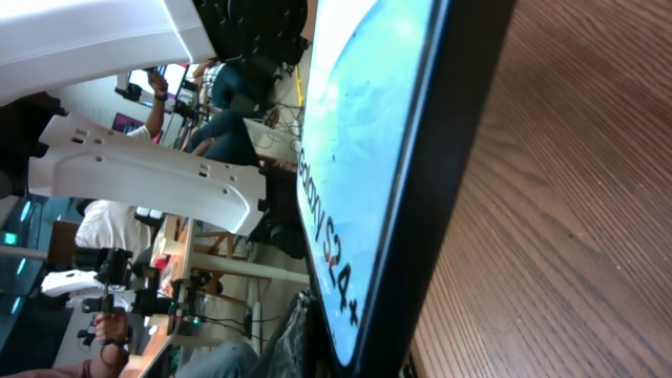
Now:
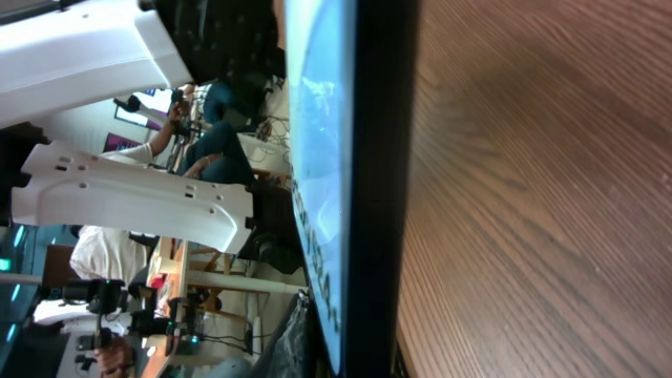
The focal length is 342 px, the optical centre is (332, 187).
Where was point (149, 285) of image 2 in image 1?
[153, 265]
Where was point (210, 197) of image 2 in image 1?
[224, 178]
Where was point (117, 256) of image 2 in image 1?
[121, 235]
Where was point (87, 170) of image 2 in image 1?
[103, 144]
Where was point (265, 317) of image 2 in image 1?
[265, 303]
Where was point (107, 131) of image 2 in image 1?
[116, 111]
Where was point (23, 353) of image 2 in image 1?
[28, 325]
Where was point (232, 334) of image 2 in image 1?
[232, 317]
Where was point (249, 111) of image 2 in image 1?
[257, 97]
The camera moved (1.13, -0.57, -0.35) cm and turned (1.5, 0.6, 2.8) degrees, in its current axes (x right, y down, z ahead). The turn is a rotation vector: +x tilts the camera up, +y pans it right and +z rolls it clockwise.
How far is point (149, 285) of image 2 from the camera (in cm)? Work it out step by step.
In image 1: (153, 265)
Lens distortion: small
Corrected for the turn = (153, 265) rotated by (-1.5, -0.6, -2.8) degrees = (151, 284)
Disparity in x = 151 - 149 = 2 px, too small to triangulate
Estimated depth ≈ 172.7 cm
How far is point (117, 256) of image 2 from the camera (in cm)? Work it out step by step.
In image 1: (121, 235)
Lens distortion: small
Corrected for the turn = (121, 235) rotated by (-1.5, -0.6, -2.8) degrees = (118, 255)
Disparity in x = 118 - 117 = 1 px, too small to triangulate
Estimated depth ≈ 222.0 cm
